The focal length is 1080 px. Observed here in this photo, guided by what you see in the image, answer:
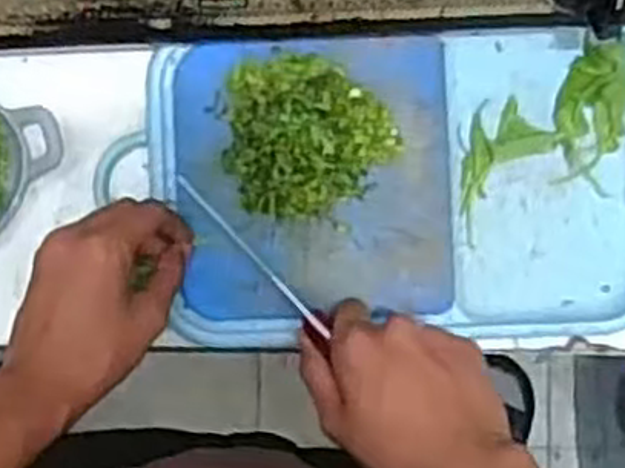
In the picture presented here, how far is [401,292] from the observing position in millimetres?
668

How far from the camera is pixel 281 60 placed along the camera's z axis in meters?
0.656

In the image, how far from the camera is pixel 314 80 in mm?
647

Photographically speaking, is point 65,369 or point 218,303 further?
point 218,303

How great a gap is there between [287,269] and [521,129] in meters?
0.172

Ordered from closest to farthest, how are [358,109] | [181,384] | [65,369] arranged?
[65,369]
[358,109]
[181,384]

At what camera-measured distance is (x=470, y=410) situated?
22.59 inches

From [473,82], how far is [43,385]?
331 mm

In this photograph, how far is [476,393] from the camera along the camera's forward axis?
587mm

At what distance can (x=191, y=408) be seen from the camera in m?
1.437

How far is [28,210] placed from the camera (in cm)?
67.6

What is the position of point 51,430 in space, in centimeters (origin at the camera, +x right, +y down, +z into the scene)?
(-13.4, 10.1, 54.2)

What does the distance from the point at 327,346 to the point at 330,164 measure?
110 millimetres

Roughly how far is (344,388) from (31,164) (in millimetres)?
240

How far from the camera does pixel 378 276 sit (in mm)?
664

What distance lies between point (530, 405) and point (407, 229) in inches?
36.37

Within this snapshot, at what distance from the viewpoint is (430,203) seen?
2.210 feet

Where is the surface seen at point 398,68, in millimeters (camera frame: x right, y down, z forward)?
(52, -102, 676)

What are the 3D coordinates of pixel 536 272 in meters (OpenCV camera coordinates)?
(0.138, 0.024, 0.696)

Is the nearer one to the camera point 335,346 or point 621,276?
point 335,346

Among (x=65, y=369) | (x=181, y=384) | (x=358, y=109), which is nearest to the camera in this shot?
(x=65, y=369)

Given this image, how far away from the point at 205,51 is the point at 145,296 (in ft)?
0.524

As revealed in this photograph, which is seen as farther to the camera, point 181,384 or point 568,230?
point 181,384
